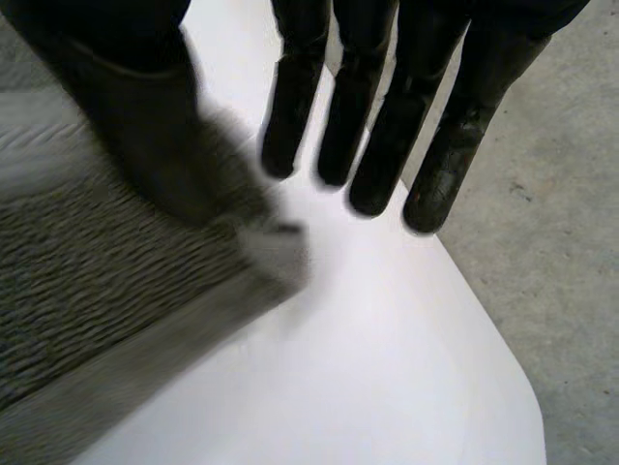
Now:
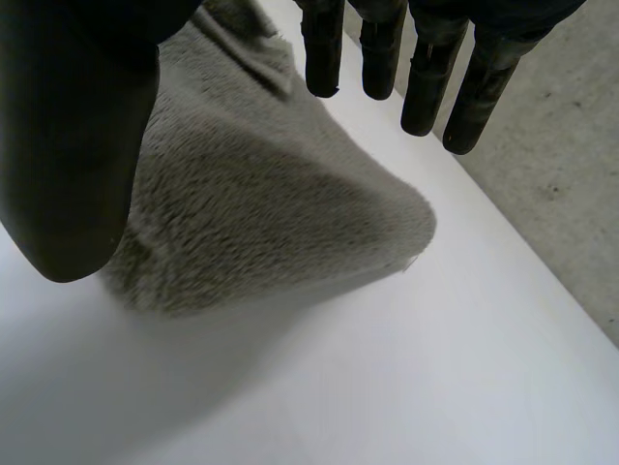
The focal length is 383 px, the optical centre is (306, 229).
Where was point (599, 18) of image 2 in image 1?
out of view
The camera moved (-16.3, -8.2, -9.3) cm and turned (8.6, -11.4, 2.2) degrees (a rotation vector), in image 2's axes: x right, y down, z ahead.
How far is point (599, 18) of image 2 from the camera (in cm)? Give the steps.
Same point in image 1: out of view, so can't triangulate
Depth ~ 49.3 cm
